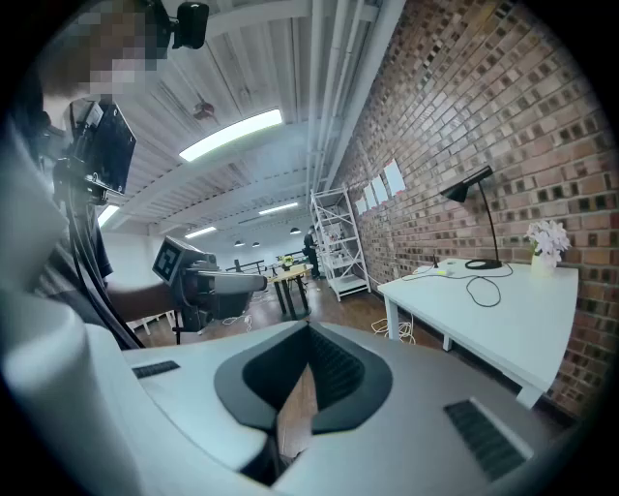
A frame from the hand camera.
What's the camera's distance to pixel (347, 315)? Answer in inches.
73.2 in

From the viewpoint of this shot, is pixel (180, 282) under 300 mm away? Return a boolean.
true

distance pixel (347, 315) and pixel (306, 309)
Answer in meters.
0.756 m

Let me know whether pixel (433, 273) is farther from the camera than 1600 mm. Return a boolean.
false

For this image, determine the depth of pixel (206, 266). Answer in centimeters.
22.6 cm

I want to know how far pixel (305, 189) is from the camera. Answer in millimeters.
4202 mm

